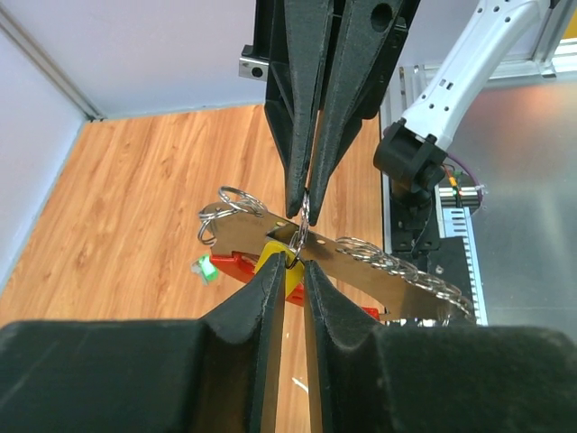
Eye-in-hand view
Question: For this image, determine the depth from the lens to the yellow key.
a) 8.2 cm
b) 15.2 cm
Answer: b

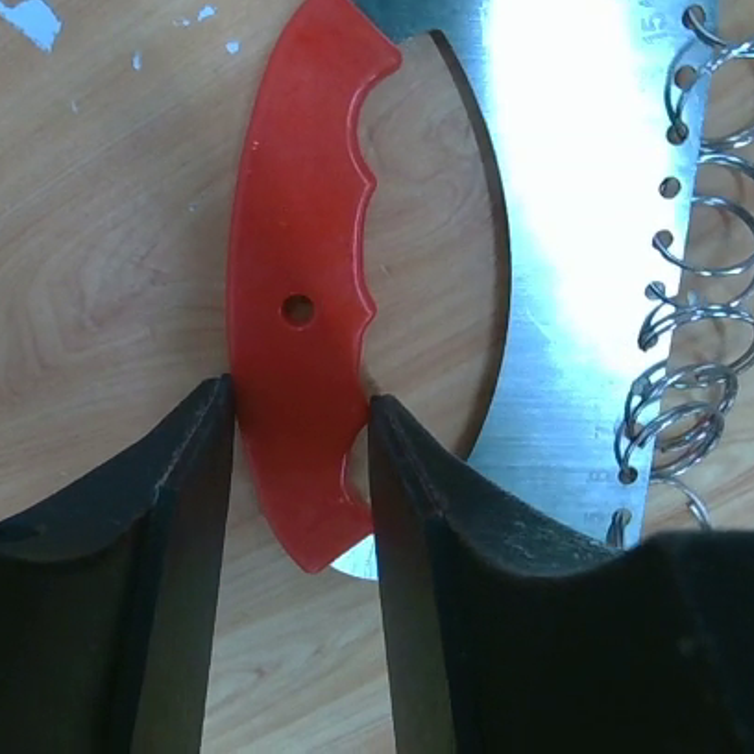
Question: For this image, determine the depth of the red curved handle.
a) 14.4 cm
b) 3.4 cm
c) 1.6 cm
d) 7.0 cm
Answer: a

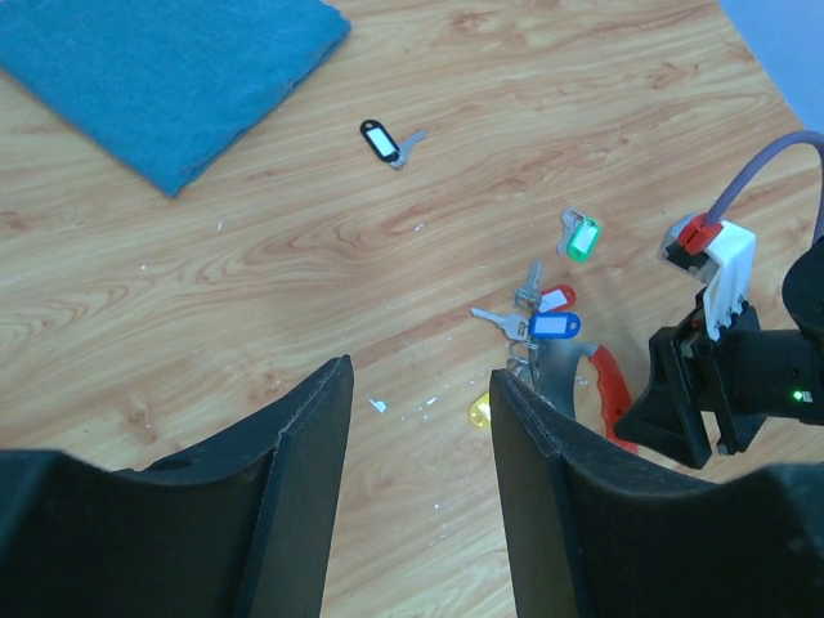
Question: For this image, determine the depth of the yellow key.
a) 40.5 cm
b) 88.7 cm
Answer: a

